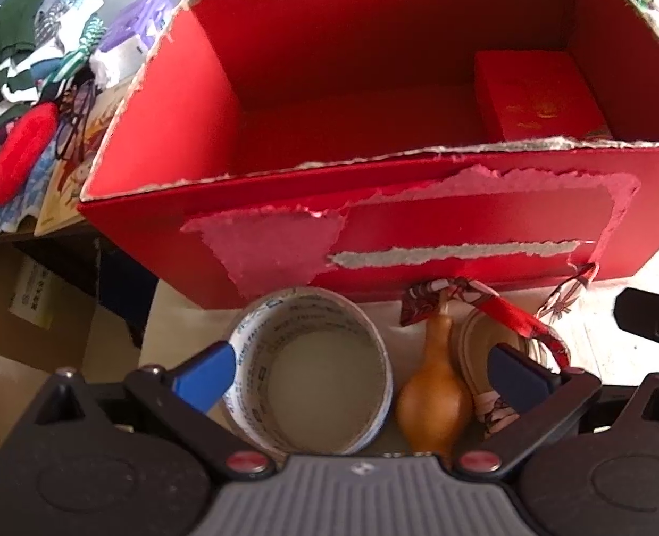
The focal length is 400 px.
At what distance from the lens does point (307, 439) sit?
0.682 feet

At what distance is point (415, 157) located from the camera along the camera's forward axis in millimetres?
119

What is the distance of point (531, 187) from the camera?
125 millimetres

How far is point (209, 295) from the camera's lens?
23.1 cm

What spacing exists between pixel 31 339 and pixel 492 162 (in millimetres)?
1343

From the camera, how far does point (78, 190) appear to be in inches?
14.31

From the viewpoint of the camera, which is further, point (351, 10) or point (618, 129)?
point (351, 10)

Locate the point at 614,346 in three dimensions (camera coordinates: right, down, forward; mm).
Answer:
(167, 49, 186)

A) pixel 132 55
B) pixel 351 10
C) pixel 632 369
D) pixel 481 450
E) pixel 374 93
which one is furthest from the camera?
pixel 132 55

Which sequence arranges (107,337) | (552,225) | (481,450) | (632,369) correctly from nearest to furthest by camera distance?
(481,450) → (552,225) → (632,369) → (107,337)

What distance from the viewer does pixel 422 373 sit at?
18.6 centimetres

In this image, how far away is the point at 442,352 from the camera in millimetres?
190

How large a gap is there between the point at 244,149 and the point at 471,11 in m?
0.210

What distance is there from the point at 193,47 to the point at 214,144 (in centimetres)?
7.6

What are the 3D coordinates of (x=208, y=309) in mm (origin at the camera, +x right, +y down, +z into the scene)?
(-81, 28, 256)

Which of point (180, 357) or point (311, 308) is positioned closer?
point (311, 308)

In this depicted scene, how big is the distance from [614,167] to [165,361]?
0.904 ft

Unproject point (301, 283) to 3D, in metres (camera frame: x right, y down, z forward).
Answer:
(-0.015, 0.008, 0.209)

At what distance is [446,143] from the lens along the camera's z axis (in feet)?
0.882

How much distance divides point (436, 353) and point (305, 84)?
0.779 feet

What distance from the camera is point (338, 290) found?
215mm

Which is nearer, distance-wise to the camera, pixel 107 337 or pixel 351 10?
pixel 351 10
